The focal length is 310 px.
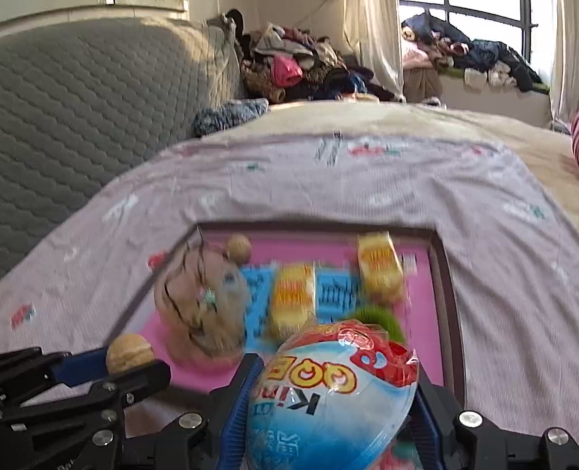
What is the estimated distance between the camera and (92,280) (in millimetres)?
375

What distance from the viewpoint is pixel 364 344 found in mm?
87

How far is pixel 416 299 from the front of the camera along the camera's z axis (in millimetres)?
273

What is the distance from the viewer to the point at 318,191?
48.2cm

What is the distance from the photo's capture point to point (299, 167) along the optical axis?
59.1cm

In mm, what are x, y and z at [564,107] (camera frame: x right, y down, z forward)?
(2213, -1216, 1683)

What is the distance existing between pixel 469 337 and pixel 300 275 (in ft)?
0.540

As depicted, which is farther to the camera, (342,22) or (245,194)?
(342,22)

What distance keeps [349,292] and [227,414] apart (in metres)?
0.236

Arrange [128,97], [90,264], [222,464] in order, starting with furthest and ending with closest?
[128,97] → [90,264] → [222,464]

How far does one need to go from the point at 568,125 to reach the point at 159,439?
115.76 inches

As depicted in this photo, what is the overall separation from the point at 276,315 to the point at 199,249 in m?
0.096

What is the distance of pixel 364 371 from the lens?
0.079m

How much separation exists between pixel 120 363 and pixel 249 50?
1.982 metres

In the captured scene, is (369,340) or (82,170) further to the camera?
(82,170)

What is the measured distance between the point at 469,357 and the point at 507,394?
4.8cm

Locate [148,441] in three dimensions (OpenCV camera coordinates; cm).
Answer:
(-4.1, 5.4, 6.5)

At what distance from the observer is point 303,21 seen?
2098 millimetres

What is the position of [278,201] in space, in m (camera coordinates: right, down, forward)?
(-0.017, -0.051, 0.471)

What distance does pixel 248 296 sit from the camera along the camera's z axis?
26.3 cm

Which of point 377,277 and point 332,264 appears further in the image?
point 332,264

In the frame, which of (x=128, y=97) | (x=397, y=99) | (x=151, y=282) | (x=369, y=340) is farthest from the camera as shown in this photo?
(x=397, y=99)

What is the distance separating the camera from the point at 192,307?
0.845ft
